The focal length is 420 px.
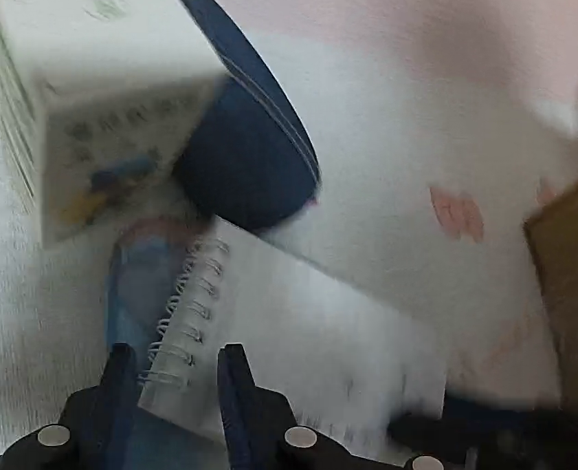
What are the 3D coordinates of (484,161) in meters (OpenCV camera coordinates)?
(0.168, -0.061, 0.326)

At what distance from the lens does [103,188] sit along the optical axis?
11.6 centimetres

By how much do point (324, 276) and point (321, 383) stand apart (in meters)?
0.043

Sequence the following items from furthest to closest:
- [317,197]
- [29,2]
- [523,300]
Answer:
[523,300], [317,197], [29,2]

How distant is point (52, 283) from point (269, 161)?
91mm

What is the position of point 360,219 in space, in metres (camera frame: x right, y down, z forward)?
(0.038, -0.008, 0.219)

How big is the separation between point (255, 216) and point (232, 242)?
0.053 ft

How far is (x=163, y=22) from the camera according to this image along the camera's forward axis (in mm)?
88

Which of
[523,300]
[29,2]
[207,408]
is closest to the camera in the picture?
[29,2]

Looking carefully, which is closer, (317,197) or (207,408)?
(207,408)

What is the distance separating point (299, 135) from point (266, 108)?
1.8 cm

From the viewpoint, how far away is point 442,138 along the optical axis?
302mm

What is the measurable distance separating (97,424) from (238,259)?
84 mm

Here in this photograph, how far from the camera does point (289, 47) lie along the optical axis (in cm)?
25.9

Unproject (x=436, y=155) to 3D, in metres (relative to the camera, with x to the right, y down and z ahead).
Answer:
(0.107, -0.055, 0.287)

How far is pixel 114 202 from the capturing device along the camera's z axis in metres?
0.132

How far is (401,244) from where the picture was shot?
227mm

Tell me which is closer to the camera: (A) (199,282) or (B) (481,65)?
(A) (199,282)

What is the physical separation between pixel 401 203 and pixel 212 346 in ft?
0.498

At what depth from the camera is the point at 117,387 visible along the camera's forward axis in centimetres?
8.9

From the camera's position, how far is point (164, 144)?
112 millimetres

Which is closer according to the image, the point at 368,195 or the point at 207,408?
the point at 207,408

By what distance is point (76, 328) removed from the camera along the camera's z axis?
0.415 feet
